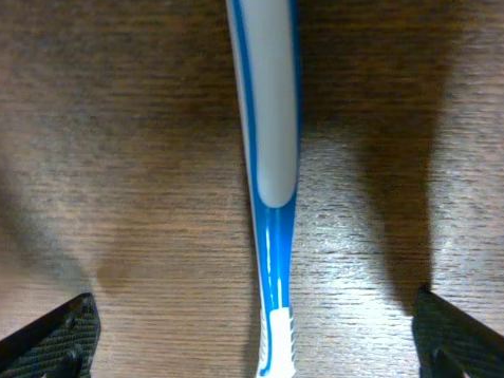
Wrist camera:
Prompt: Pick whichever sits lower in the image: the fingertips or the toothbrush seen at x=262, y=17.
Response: the fingertips

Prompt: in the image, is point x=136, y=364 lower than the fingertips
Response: yes

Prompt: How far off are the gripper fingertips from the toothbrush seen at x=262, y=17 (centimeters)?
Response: 7.5

